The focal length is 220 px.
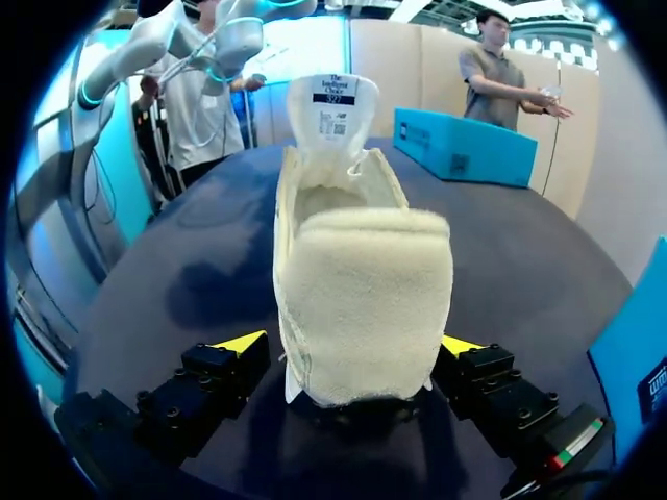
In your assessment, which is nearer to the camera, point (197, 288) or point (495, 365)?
point (495, 365)

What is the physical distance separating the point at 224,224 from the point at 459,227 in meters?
0.339

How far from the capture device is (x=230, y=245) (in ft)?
0.822

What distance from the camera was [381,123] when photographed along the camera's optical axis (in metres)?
1.737

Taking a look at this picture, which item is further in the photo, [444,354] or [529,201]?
[529,201]

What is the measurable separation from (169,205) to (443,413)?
0.620m

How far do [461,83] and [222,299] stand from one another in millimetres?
2420

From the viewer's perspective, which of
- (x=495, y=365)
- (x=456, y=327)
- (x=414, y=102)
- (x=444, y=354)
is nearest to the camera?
(x=495, y=365)

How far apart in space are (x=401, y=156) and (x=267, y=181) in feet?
1.211

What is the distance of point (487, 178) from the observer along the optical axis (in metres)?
0.413

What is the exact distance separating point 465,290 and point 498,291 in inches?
1.56

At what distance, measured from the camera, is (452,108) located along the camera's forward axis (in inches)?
62.95

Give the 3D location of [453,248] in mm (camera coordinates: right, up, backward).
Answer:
(122, 9, -233)

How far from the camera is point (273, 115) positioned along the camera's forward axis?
5.257ft

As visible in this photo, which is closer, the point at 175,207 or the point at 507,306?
the point at 507,306

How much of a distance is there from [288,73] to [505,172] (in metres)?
1.764

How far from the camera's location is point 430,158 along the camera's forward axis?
1.440 feet

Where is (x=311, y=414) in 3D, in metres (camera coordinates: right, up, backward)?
(-0.023, -0.099, -0.110)

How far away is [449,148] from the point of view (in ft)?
1.210

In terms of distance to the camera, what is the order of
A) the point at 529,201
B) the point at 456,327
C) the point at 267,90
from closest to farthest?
1. the point at 456,327
2. the point at 529,201
3. the point at 267,90

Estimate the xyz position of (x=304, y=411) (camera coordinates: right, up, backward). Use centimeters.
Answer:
(-2.7, -9.8, -11.1)

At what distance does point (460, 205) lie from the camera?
1.054 feet

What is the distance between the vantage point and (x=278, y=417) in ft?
0.349
